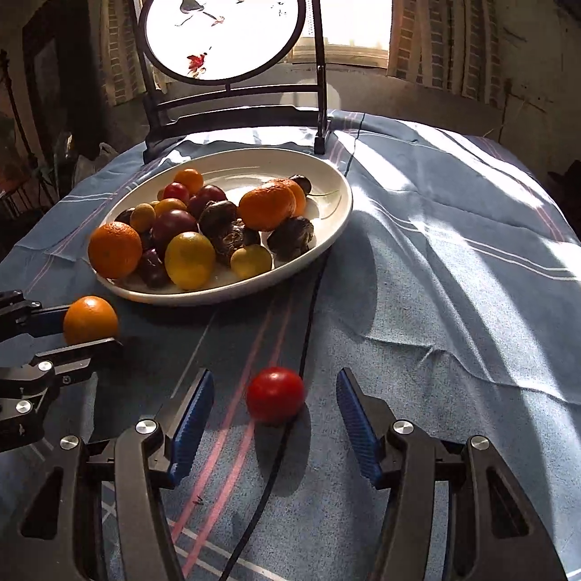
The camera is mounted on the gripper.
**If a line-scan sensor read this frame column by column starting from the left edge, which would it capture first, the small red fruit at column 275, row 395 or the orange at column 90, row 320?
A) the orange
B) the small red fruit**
A

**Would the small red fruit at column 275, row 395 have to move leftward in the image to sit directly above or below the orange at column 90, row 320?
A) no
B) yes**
B

